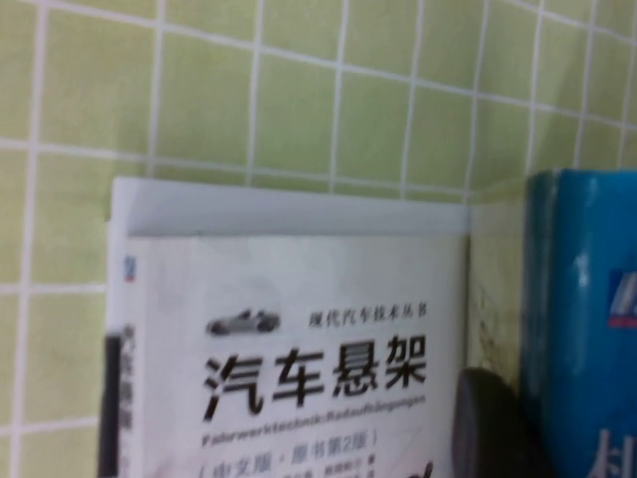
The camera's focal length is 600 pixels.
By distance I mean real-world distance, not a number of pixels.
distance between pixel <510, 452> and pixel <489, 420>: 0.9 centimeters
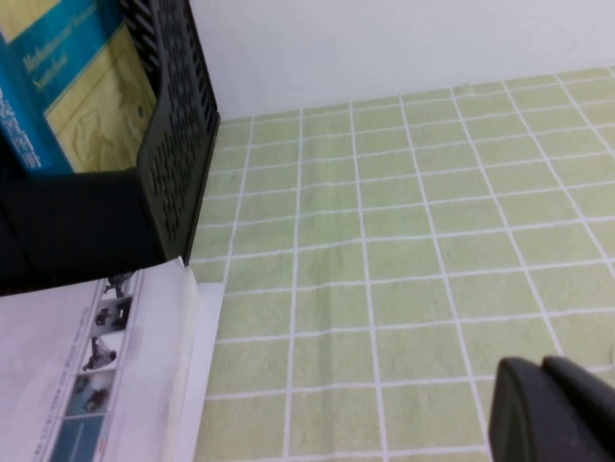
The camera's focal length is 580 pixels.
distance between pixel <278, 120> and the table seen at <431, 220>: 21.5 centimeters
